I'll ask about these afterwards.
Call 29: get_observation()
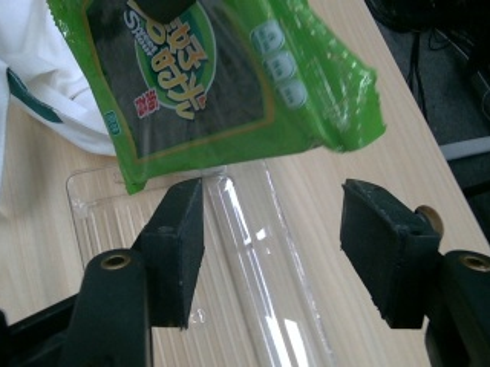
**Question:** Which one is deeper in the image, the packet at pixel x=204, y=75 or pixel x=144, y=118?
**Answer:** Pixel x=144, y=118.

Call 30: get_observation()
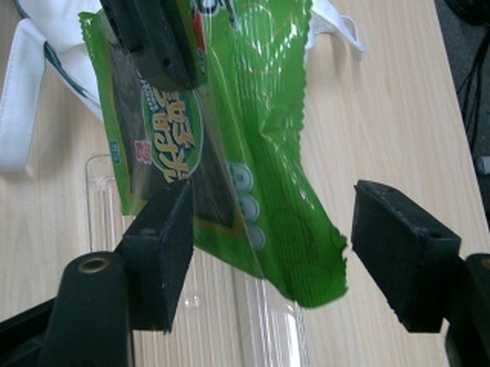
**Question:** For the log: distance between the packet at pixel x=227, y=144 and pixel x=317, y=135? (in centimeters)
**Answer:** About 31.3 cm.

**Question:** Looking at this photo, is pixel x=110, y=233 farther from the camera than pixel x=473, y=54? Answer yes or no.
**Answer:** No.

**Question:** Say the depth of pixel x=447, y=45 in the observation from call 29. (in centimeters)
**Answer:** About 162.8 cm.

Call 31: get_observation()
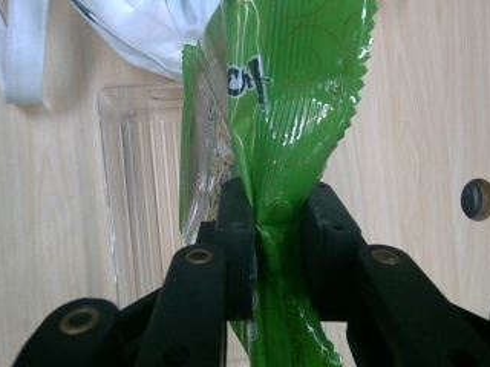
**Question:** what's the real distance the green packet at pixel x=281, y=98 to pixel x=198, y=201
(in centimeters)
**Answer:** About 9.7 cm.

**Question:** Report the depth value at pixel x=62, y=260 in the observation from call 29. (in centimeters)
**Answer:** About 28.3 cm.

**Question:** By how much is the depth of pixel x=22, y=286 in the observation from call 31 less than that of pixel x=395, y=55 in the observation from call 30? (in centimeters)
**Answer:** 15.2 cm.

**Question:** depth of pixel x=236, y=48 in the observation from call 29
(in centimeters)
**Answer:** About 11.8 cm.

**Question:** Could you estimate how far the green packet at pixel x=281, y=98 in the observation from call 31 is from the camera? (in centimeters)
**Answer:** About 8.1 cm.

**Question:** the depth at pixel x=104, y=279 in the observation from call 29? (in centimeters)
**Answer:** About 6.3 cm.

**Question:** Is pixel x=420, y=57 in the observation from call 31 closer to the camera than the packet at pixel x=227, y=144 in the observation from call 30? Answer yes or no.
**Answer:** No.

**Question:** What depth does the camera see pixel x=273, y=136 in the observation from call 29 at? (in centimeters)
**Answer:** About 12.4 cm.

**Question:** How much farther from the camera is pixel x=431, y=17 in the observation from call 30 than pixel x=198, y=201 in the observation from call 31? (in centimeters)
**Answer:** 30.7 cm.

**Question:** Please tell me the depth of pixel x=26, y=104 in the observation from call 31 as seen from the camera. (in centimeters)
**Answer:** About 29.1 cm.

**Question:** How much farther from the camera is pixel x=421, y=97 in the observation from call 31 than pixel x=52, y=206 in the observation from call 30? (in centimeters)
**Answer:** 6.7 cm.

